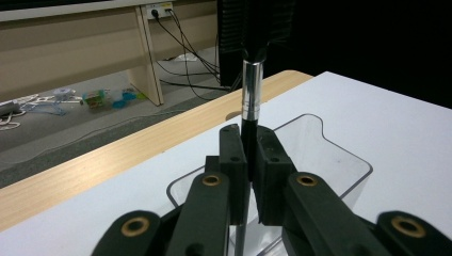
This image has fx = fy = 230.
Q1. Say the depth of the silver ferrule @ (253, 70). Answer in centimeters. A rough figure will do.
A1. 8 cm

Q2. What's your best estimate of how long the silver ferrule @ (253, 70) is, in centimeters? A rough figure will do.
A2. 2 cm

